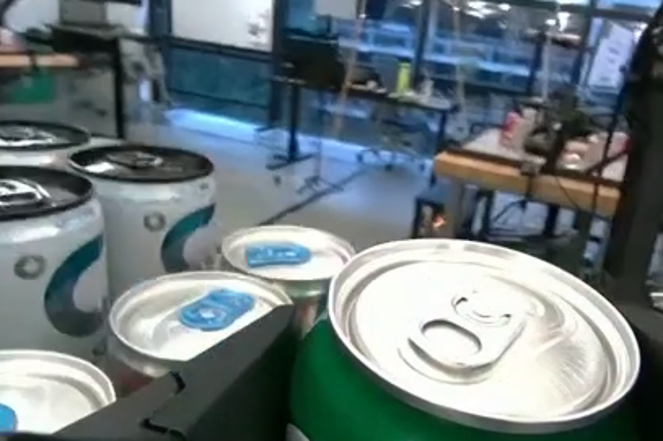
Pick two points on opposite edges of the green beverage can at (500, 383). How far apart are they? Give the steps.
True size ≈ 5.5 cm
Endpoints: (294, 383), (634, 383)
Size in the image = 634 - 294 = 340 px
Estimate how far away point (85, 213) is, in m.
0.156
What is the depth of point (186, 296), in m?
0.155
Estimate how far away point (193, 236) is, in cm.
20.0
